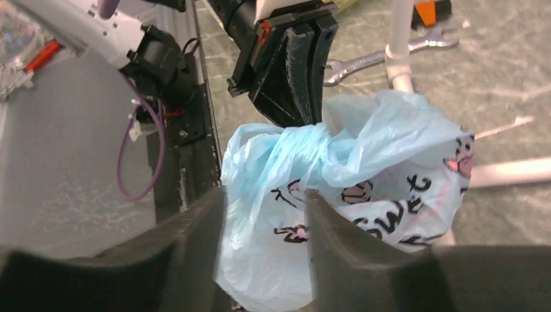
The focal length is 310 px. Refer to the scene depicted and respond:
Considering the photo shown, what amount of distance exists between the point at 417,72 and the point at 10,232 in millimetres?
773

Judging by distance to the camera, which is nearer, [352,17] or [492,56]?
[492,56]

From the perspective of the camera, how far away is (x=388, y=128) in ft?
0.85

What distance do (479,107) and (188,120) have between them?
0.46 meters

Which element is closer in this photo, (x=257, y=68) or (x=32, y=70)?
(x=257, y=68)

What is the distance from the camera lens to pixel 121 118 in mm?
613

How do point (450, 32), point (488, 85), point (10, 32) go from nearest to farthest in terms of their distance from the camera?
point (488, 85) < point (450, 32) < point (10, 32)

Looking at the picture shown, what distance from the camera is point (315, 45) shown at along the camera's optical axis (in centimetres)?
24.8

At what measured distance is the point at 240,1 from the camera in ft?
0.86

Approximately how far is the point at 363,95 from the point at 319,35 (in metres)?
0.27

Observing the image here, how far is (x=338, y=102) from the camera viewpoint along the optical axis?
31.2 cm

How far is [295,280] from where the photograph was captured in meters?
0.27

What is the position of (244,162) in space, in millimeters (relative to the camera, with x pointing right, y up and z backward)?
(-23, -5, -237)

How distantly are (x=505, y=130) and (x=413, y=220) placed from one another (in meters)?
0.24

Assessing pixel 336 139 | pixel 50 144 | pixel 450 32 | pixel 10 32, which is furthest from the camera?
pixel 10 32

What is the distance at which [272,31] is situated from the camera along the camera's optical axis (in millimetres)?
223

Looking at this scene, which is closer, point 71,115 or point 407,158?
point 407,158

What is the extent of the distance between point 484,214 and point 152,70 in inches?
19.00

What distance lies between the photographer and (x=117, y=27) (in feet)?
1.39

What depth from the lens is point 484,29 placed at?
0.47 meters

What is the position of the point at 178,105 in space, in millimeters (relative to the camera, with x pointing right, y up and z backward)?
(-171, 89, -554)

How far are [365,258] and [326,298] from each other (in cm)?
3.1

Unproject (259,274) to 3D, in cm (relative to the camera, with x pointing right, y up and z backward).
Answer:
(-1.3, -9.7, -25.6)
